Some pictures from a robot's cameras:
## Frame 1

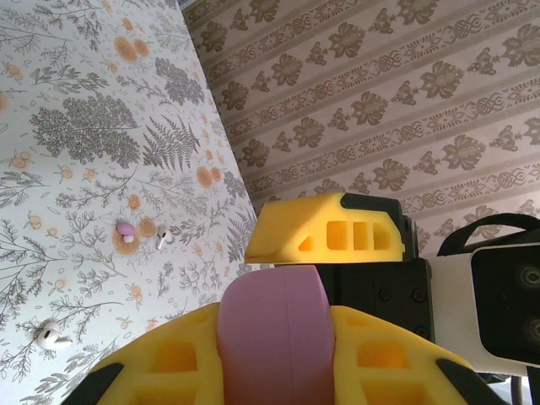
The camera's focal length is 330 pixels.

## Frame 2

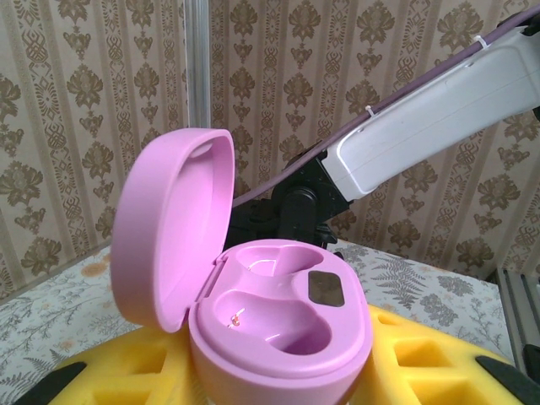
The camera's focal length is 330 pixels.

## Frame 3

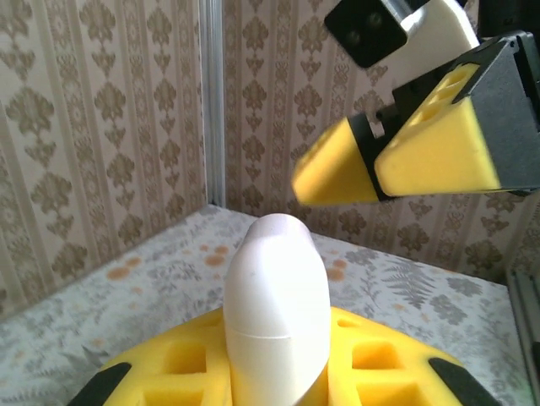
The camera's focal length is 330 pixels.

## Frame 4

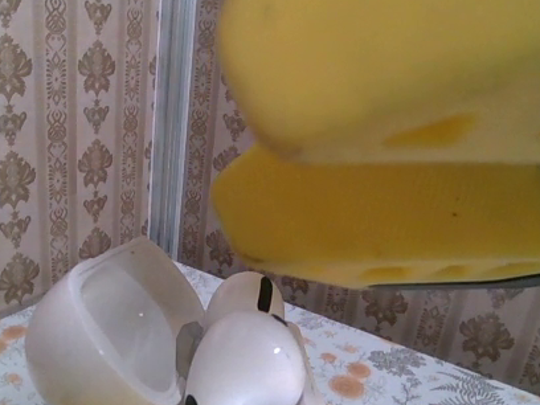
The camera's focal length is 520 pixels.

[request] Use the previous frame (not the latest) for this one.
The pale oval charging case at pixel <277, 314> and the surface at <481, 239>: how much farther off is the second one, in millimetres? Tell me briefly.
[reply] About 620 millimeters further away.
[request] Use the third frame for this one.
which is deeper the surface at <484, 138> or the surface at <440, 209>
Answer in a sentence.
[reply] That's the surface at <440, 209>.
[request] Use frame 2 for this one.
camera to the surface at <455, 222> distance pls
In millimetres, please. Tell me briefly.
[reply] Roughly 664 millimeters from the viewpoint.
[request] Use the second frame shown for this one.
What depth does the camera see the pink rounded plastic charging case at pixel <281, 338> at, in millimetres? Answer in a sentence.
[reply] Its depth is about 71 millimeters.
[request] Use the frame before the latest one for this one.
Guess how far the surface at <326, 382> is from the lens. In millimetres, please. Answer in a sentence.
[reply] It's 61 millimeters away.
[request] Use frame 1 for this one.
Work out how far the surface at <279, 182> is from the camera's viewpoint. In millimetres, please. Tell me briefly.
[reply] 765 millimeters.
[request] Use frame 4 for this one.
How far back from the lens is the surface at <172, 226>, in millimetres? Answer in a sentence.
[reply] It's about 901 millimeters away.
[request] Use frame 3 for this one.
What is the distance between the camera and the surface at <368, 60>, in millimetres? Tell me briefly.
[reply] About 193 millimeters from the camera.
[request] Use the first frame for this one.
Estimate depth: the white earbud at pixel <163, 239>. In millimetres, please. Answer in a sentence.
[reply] The white earbud at pixel <163, 239> sits about 469 millimeters away.
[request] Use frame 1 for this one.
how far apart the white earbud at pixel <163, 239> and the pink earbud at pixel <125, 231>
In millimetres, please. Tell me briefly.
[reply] Roughly 66 millimeters in a straight line.
